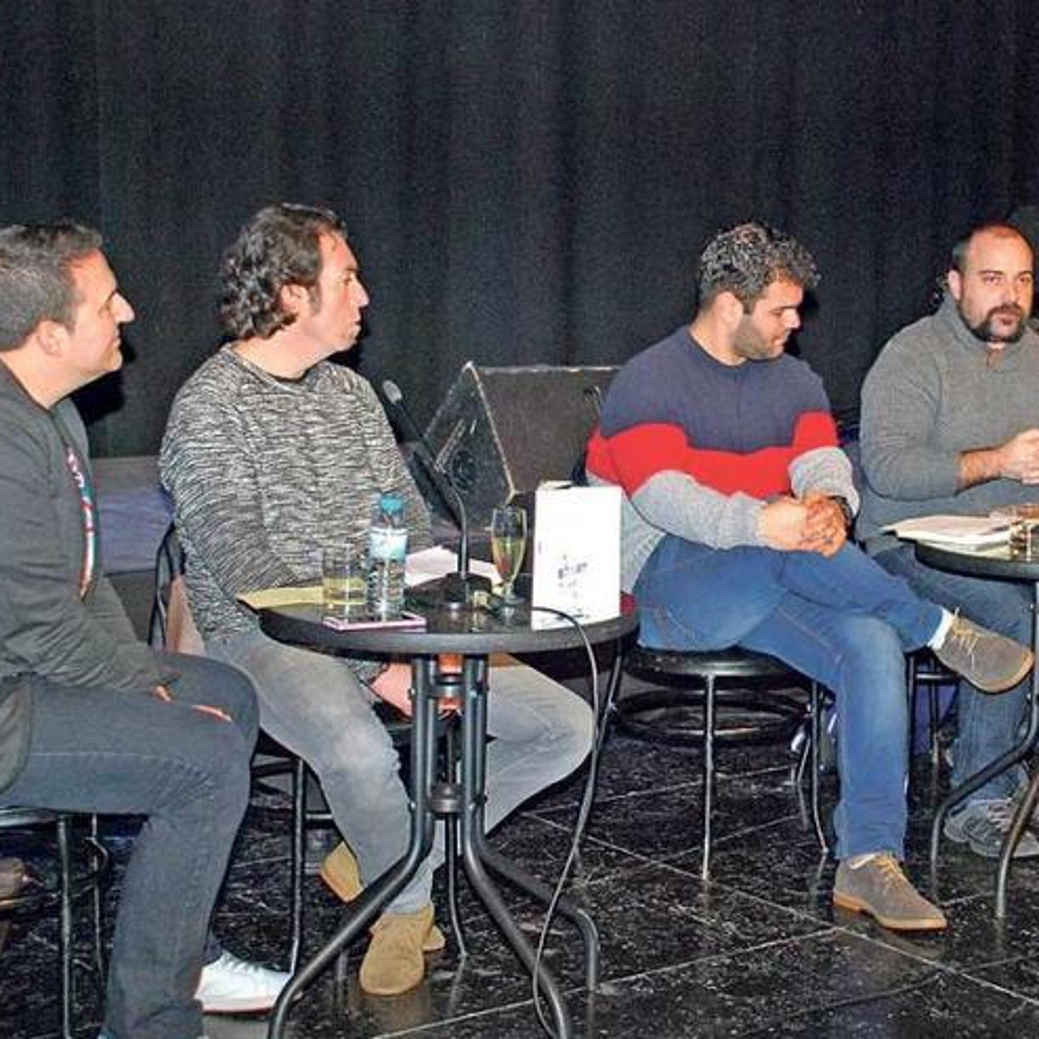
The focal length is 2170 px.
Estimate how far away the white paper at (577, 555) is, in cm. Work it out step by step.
Edge pixels: (568, 484), (565, 627)
Actual size parallel to the image plane ~ 21.2 cm
Apparent size = sqrt((568 - 565)**2 + (627 - 484)**2) = 143 px
Distance from the camera = focal length * actual size / apparent size = 2170 * 21.2 / 143 = 321.7 cm
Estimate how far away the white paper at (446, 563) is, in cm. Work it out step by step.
Edge pixels: (406, 571), (495, 568)
Actual size parallel to the image plane ~ 14.7 cm
Apparent size = sqrt((495 - 406)**2 + (571 - 568)**2) = 89 px
Distance from the camera = focal length * actual size / apparent size = 2170 * 14.7 / 89 = 358.4 cm
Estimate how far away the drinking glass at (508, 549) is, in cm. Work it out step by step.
Edge pixels: (508, 504), (508, 593)
Actual size parallel to the image plane ~ 13.2 cm
Apparent size = 593 - 504 = 89 px
Distance from the camera = focal length * actual size / apparent size = 2170 * 13.2 / 89 = 321.8 cm
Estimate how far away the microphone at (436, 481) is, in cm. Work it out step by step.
Edge pixels: (383, 380), (467, 611)
Actual size parallel to the image plane ~ 36.7 cm
Apparent size = sqrt((467 - 383)**2 + (611 - 380)**2) = 246 px
Distance from the camera = focal length * actual size / apparent size = 2170 * 36.7 / 246 = 323.7 cm
